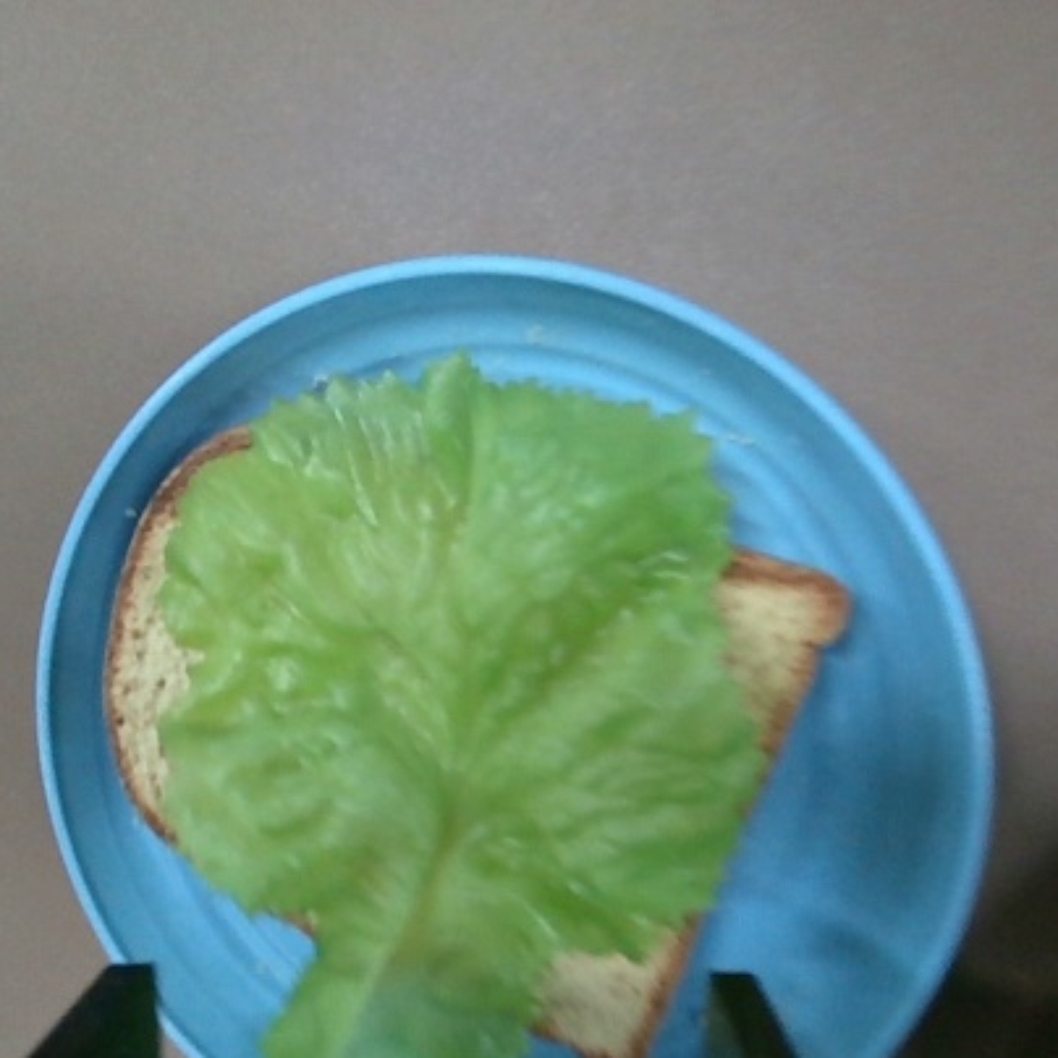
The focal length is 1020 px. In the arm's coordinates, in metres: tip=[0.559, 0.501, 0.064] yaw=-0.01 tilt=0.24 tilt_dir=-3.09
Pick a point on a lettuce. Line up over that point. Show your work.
Lettuce: pixel (449, 708)
Spot straight below the gripper: (492, 915)
Gap right in the image ≈ -0.005 m
Gap up in the image ≈ 0.043 m
Image right, in the arm's axes = (cos(yaw), sin(yaw)) = (cos(-0.01), sin(-0.01)) = (1.000, -0.010)
Image up, in the arm's axes = (-sin(yaw), cos(yaw)) = (0.010, 1.000)
Move = gap right × image right + gap up × image up = -0.005 × (1.000, -0.010) + 0.043 × (0.010, 1.000) = (-0.005, 0.043) m
Goal = tip + move = (0.559, 0.501) + (-0.005, 0.043) = (0.554, 0.544) m
Distance to move = √((-0.005)² + 0.043²) = 0.043 m
Lined up already (within 0.02 m)? 0.043 ≥ 0.02, so no
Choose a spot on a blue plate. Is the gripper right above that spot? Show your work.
Blue plate: pixel (868, 786)
Spot straight below the gripper: (492, 915)
Gap right in the image ≈ 0.071 m
Gap up in the image ≈ 0.024 m
Image right, in the arm's axes = (cos(yaw), sin(yaw)) = (cos(-0.01), sin(-0.01)) = (1.000, -0.010)
Image up, in the arm's axes = (-sin(yaw), cos(yaw)) = (0.010, 1.000)
Move = gap right × image right + gap up × image up = 0.071 × (1.000, -0.010) + 0.024 × (0.010, 1.000) = (0.071, 0.023) m
Goal = tip + move = (0.559, 0.501) + (0.071, 0.023) = (0.630, 0.524) m
Distance to move = √(0.071² + 0.023²) = 0.075 m
Lined up (within 0.02 m)? 0.075 ≥ 0.02, so no
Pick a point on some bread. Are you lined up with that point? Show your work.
Bread: pixel (779, 645)
Spot straight below the gripper: (492, 915)
Gap right in the image ≈ 0.052 m
Gap up in the image ≈ 0.053 m
Image right, in the arm's axes = (cos(yaw), sin(yaw)) = (cos(-0.01), sin(-0.01)) = (1.000, -0.010)
Image up, in the arm's axes = (-sin(yaw), cos(yaw)) = (0.010, 1.000)
Move = gap right × image right + gap up × image up = 0.052 × (1.000, -0.010) + 0.053 × (0.010, 1.000) = (0.053, 0.052) m
Goal = tip + move = (0.559, 0.501) + (0.053, 0.052) = (0.612, 0.553) m
Distance to move = √(0.053² + 0.052²) = 0.074 m
Lined up (within 0.02 m)? 0.074 ≥ 0.02, so no
